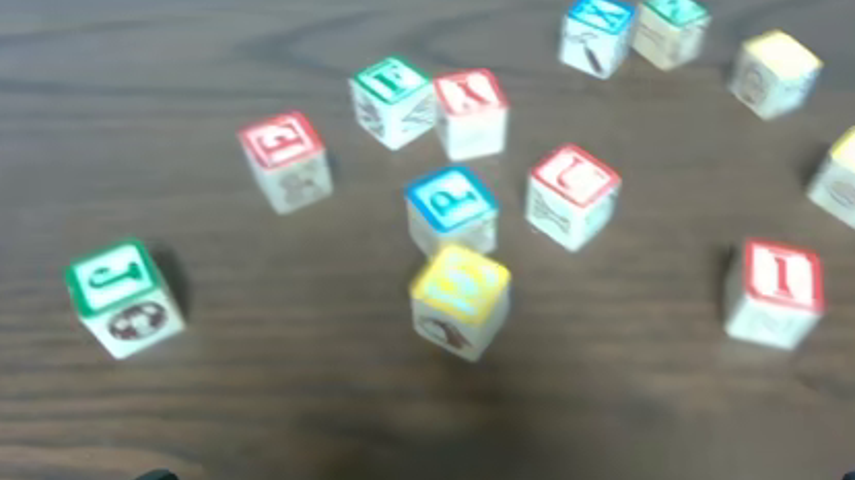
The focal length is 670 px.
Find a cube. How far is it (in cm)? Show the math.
Pixel: (130, 316)
Endpoints: (97, 251), (145, 347)
Apparent span = sqrt((145 - 97)^2 + (347 - 251)^2) = 107 px
Real span: about 4.3 cm
Depth = focal length * real span / apparent span = 670 * 4.3 / 107 = 26.9 cm
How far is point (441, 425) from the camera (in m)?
0.265
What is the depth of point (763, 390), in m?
0.280
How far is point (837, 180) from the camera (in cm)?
32.5
